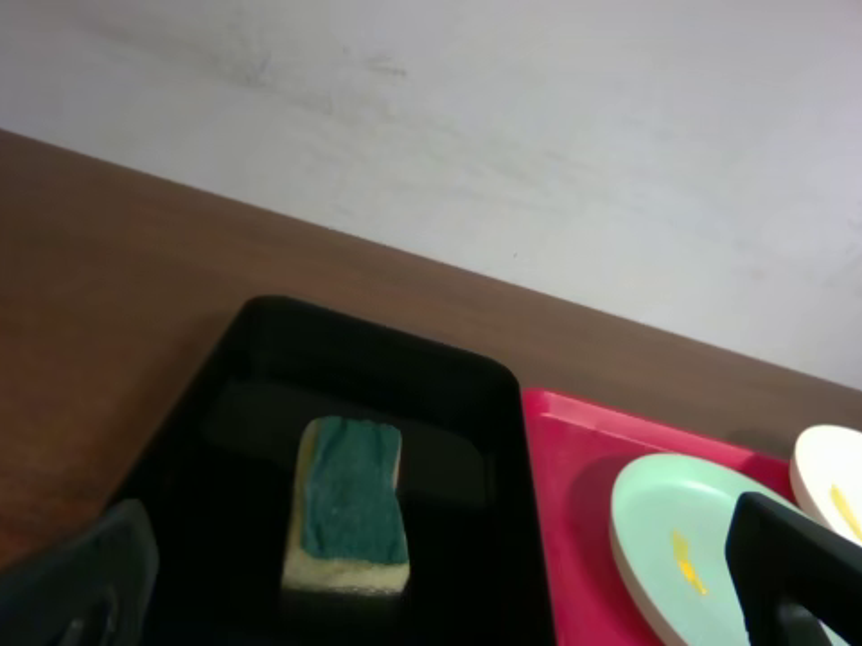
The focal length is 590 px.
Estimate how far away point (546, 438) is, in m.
0.420
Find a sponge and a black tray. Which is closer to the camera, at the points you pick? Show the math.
Sponge: at (345, 549), depth ~ 25.4 cm
Black tray: at (306, 365), depth ~ 38.8 cm
Depths: 25.4 < 38.8
Closer to the camera: sponge
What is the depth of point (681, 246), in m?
0.632
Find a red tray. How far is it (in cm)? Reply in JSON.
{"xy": [589, 438], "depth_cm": 43.6}
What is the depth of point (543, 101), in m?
0.555
